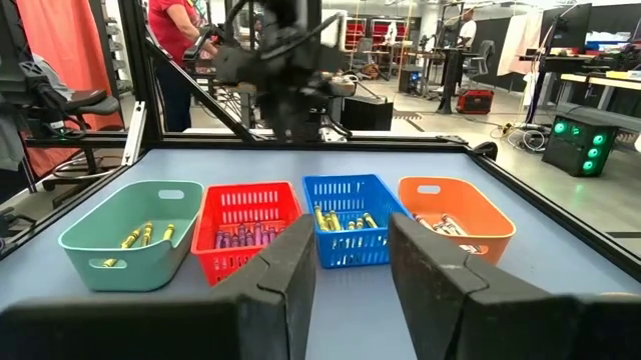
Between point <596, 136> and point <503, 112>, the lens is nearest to point <596, 136>.
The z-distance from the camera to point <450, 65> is 13.6 feet.
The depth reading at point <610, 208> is 8.1 feet.
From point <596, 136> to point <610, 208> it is 2.4 feet.
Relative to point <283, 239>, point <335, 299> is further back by 0.8 feet.
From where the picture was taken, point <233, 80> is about 1.2 feet away.
